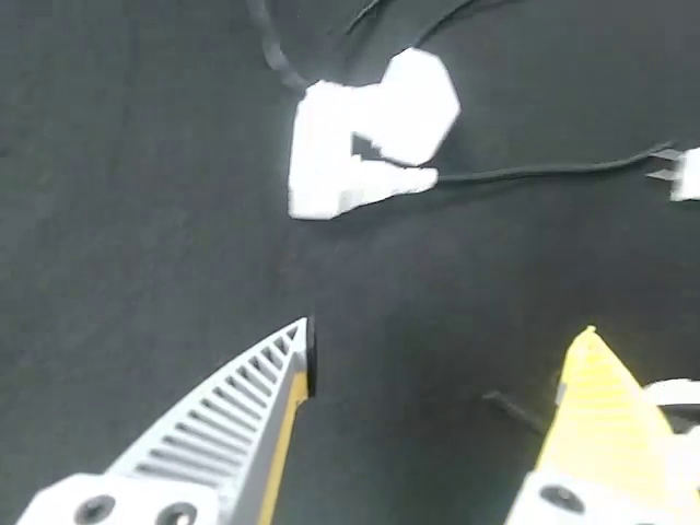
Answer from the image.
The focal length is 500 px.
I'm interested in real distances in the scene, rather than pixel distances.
The vector from the point at (374, 32) to the point at (411, 345) has a length of 171 mm.
The depth of the point at (411, 345) is 203 mm.
The point at (286, 94) and the point at (334, 415) sit about 157 mm from each other.
